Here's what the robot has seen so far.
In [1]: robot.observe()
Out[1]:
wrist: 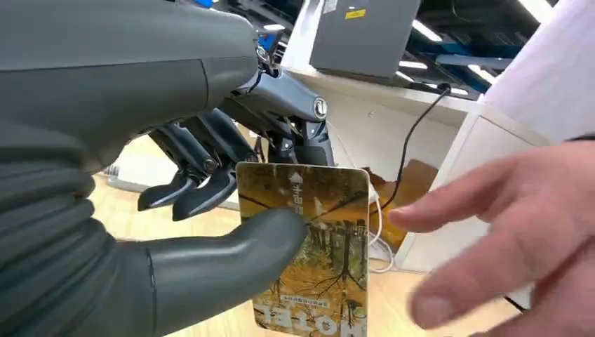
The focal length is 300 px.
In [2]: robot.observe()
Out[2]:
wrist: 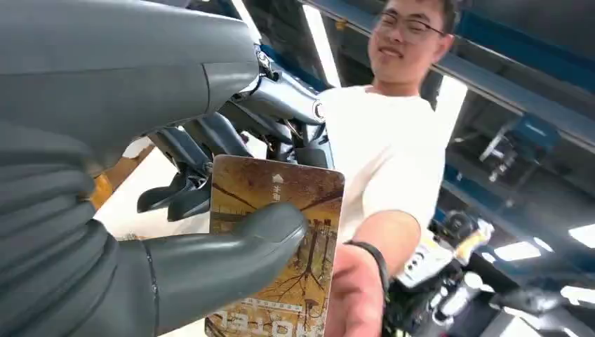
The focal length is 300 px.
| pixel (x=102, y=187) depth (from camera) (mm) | 519 |
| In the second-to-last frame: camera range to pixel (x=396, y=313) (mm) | 312 |
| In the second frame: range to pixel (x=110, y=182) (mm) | 527 |
